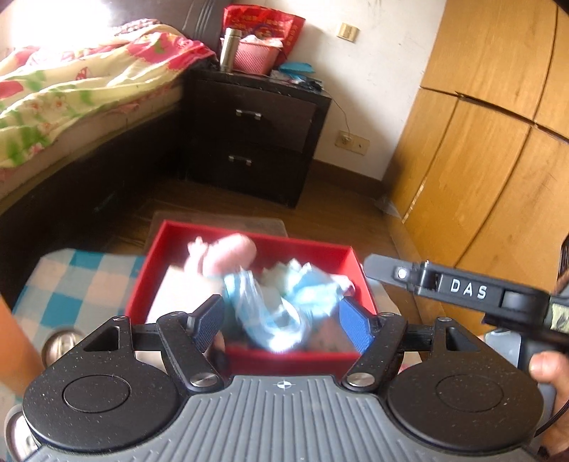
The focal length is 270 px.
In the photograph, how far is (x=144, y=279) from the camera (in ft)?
0.87

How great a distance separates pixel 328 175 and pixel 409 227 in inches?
21.93

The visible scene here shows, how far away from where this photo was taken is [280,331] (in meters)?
0.25

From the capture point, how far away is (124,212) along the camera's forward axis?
32.10 inches

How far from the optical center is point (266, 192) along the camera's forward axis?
1071 mm

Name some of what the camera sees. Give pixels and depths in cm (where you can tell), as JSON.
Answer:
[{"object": "black bar lettered DAS", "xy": [462, 290]}, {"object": "bed", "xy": [71, 100]}, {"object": "wooden wardrobe", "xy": [480, 142], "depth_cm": 60.3}, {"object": "red box", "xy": [249, 235], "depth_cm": 36.4}, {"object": "pink plush toy", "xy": [228, 256], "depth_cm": 31.8}, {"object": "blue-checked cloth", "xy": [78, 281], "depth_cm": 29.0}]

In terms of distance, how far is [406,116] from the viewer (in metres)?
1.16

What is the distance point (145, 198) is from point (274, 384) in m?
1.01

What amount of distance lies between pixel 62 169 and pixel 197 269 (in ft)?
1.41

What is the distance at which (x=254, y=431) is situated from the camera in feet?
0.15

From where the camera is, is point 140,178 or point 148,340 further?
point 140,178

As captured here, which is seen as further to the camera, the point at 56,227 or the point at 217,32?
the point at 217,32

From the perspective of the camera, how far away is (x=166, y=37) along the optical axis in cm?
75.0

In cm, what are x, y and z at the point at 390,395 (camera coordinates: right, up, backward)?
(2.6, -3.9, -5.4)

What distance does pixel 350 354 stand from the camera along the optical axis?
252mm

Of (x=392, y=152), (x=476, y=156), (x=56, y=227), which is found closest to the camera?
(x=56, y=227)

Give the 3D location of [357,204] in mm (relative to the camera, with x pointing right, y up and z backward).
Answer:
(375, 180, -1314)

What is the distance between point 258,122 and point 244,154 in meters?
0.14
